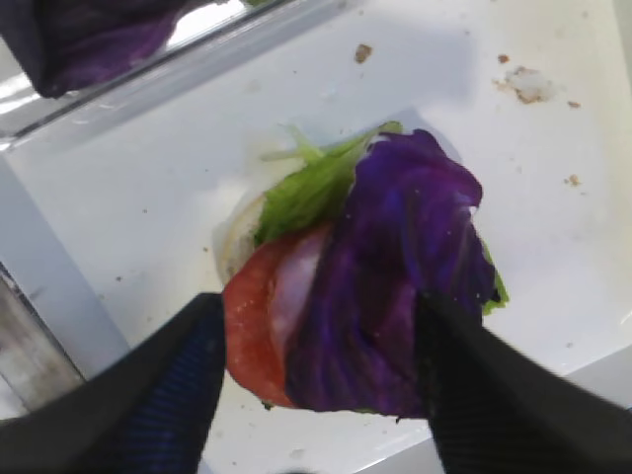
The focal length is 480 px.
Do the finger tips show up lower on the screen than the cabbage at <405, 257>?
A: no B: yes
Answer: B: yes
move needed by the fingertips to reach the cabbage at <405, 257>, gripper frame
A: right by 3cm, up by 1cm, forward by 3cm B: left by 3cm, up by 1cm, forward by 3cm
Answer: A: right by 3cm, up by 1cm, forward by 3cm
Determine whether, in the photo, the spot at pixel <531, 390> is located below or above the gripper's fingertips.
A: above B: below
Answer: B: below
